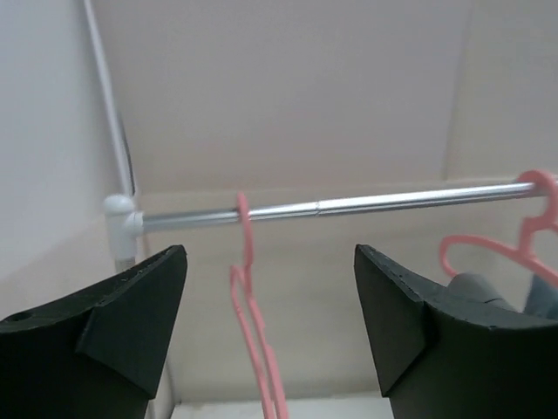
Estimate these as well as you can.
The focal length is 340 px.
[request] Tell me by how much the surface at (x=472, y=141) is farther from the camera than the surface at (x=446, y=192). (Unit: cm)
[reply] around 33.6 cm
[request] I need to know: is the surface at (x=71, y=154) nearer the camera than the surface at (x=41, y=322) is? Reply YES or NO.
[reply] NO
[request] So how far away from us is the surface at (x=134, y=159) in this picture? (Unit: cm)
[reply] around 69.0 cm
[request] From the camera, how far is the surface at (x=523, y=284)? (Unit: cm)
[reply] around 66.5 cm
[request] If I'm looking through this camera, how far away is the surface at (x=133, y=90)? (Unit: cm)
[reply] around 64.7 cm
